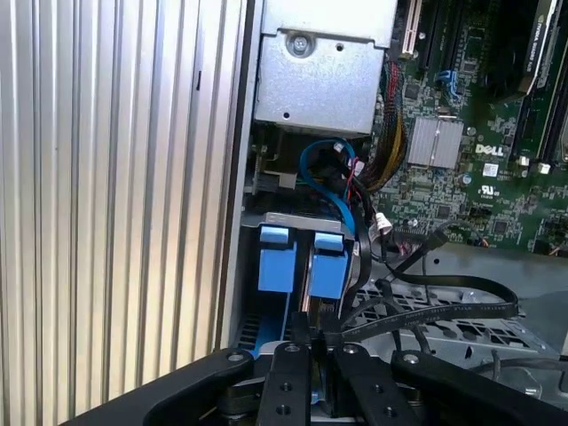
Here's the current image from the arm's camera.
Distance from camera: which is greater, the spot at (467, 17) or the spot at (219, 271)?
the spot at (219, 271)
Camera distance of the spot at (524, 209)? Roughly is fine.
about 33 centimetres
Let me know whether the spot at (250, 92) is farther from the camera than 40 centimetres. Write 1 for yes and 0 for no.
0
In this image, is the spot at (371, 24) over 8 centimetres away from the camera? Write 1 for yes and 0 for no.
1
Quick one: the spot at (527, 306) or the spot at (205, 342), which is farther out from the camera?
the spot at (205, 342)
